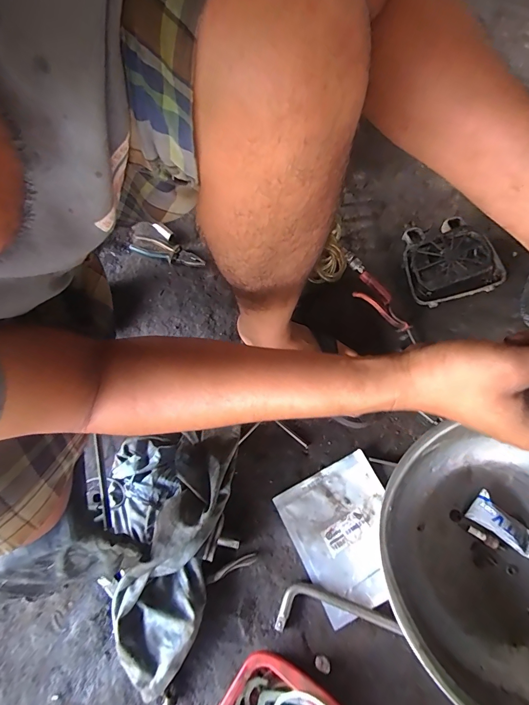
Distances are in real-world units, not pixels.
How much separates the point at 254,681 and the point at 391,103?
0.673 m

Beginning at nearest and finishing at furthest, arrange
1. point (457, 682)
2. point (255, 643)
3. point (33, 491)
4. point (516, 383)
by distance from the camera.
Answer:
1. point (516, 383)
2. point (33, 491)
3. point (457, 682)
4. point (255, 643)

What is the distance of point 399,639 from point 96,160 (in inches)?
25.21

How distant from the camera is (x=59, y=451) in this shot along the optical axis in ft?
1.092

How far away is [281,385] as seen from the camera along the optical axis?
29.4 cm

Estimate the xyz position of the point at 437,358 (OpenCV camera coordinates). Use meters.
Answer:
(0.124, 0.004, 0.261)

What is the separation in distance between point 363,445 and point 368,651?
0.900 ft

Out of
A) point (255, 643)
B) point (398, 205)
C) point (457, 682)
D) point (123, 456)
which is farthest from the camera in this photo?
point (398, 205)

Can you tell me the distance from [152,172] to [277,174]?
9.6 cm

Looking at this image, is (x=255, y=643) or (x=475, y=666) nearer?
(x=475, y=666)

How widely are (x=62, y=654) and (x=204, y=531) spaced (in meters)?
0.266

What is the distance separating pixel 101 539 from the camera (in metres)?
0.404

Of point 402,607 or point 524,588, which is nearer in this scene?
point 402,607

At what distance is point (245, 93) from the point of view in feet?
0.544

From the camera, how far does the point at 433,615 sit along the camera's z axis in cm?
46.3

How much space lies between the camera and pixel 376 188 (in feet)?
2.817

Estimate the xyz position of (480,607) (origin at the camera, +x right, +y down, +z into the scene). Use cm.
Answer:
(29.6, 34.8, 49.8)

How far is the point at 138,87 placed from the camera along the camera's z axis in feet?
0.609

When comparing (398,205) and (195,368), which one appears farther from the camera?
(398,205)

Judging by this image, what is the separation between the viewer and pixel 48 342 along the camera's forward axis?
30.9cm

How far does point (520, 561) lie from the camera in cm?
52.5

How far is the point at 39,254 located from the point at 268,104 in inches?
6.29

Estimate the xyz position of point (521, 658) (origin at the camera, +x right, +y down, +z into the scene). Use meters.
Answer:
(0.326, 0.388, 0.462)
